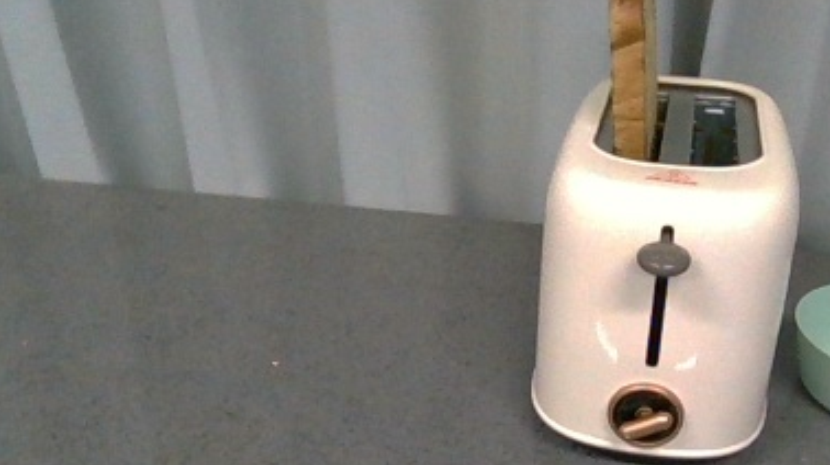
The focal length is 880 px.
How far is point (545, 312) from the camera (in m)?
0.462
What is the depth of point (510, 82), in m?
0.719
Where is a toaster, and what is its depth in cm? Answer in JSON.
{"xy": [668, 248], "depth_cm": 39.1}
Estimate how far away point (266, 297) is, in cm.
65.2
